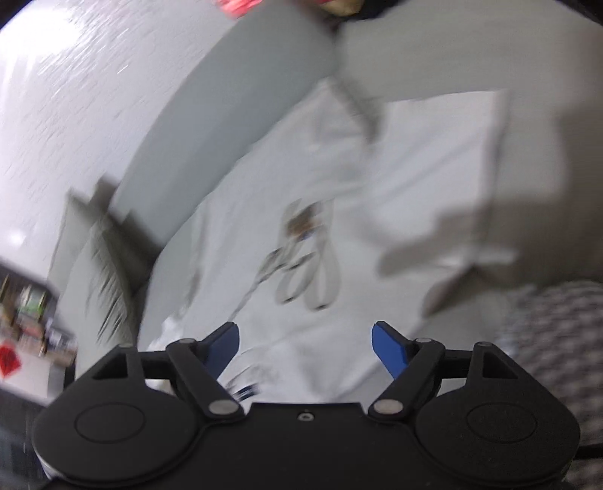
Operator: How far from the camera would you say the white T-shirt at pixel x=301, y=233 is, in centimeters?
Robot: 31.3 cm
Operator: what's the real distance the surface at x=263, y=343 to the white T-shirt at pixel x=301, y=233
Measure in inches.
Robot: 5.0 in
